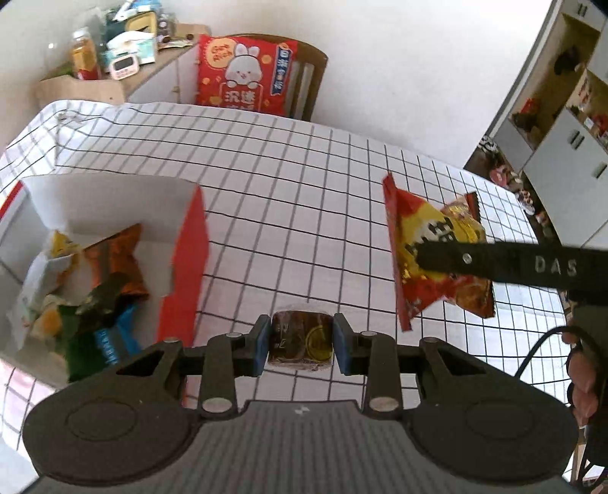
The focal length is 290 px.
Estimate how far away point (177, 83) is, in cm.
73.6
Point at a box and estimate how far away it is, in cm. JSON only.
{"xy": [87, 206], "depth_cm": 27.8}
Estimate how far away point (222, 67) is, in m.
0.819
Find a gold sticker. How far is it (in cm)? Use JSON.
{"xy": [220, 48], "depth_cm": 78.1}
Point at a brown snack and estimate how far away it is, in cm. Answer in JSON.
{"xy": [300, 335], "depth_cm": 13.3}
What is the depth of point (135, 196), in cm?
27.2
